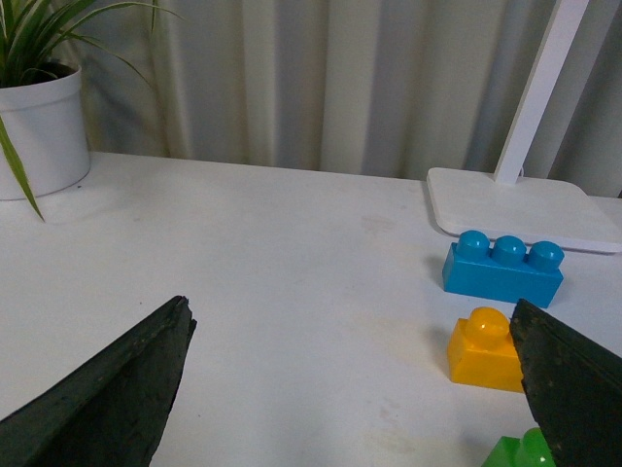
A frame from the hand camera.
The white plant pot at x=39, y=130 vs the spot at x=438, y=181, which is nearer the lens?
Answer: the white plant pot at x=39, y=130
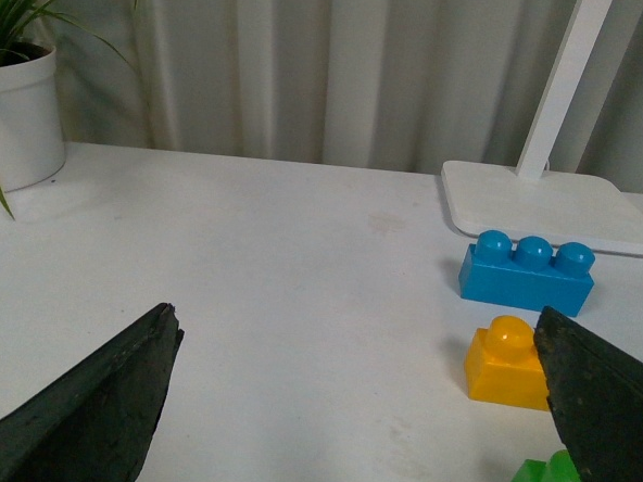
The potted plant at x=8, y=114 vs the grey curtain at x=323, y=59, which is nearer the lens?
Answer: the potted plant
